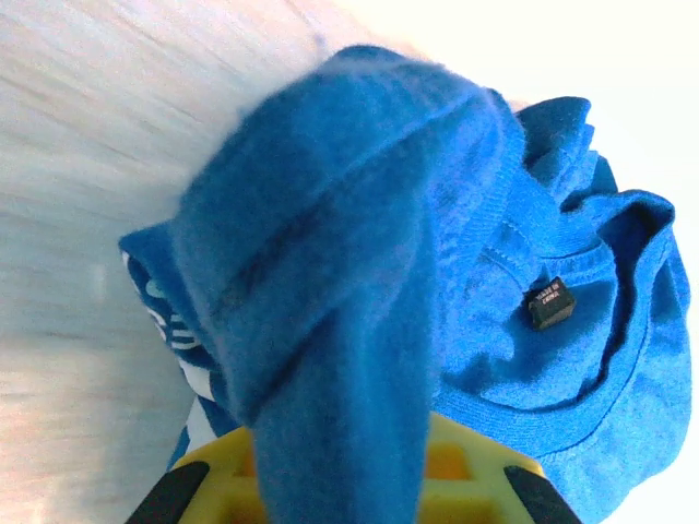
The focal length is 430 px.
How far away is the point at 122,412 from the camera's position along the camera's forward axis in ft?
0.36

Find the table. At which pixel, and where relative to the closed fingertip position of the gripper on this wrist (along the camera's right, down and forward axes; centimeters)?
(639,76), offset (17.4, -14.6, 16.1)

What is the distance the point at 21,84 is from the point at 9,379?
67mm

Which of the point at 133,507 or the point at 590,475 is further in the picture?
the point at 590,475

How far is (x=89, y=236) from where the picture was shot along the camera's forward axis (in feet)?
0.34

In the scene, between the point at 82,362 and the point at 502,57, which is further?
the point at 502,57

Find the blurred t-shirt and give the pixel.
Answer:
(360,273)

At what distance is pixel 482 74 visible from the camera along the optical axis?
178 mm

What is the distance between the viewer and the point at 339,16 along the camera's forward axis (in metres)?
0.14

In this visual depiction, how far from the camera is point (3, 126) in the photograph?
93mm

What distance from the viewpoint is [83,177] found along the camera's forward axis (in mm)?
102

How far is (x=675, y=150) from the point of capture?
0.949 ft

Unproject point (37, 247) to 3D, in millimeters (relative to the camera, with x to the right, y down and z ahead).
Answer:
(-73, -3, 98)

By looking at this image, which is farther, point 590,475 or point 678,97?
point 678,97

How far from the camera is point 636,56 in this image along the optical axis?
0.822 feet

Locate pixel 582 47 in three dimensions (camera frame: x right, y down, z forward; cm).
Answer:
(12.1, -11.1, 21.8)

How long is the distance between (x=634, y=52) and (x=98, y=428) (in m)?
0.32
